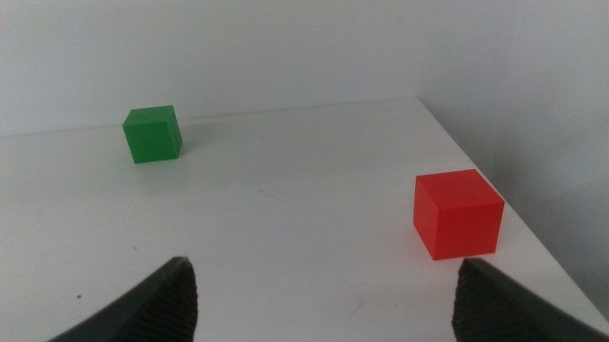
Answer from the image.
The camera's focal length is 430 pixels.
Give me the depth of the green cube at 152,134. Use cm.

50.8 cm

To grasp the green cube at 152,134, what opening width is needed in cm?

6.1 cm

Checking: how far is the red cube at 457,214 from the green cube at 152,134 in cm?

35.4 cm

